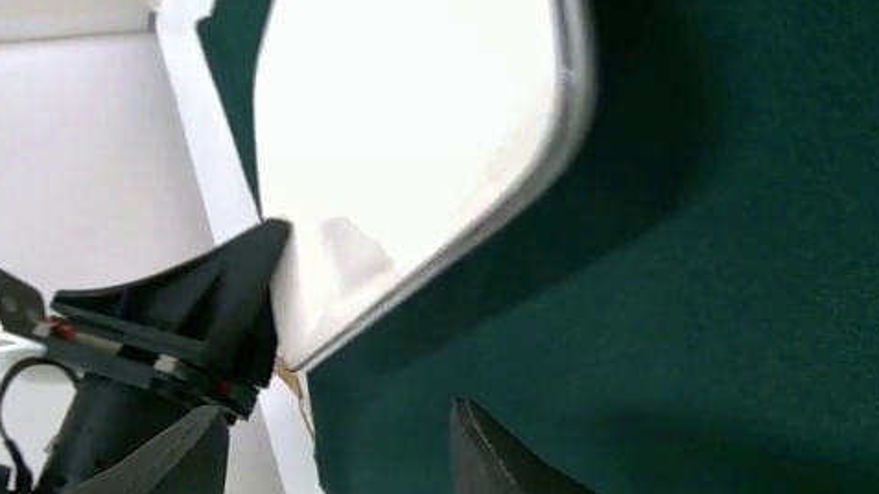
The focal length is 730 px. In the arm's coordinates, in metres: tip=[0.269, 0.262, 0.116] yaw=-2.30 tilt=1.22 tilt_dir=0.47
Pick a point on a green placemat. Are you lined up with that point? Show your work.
Green placemat: pixel (710, 327)
Going straight down, the gripper lands at: (665, 335)
Offset right in the picture ≈ 0.011 m
Offset up in the picture ≈ 0.009 m
Picture right, in the arm's axes = (cos(yaw), sin(yaw)) = (cos(-2.30), sin(-2.30)) = (-0.666, -0.746)
Picture up, in the arm's axes = (-sin(yaw), cos(yaw)) = (0.746, -0.666)
Move = offset right × picture right + offset up × picture up = 0.011 × (-0.666, -0.746) + 0.009 × (0.746, -0.666) = (-0.001, -0.014) m
Goal = tip + move = (0.269, 0.262) + (-0.001, -0.014) = (0.268, 0.248) m
Length of the move = √((-0.001)² + (-0.014)²) = 0.014 m
Lined up (within 0.02 m)? 0.014 < 0.02, so yes
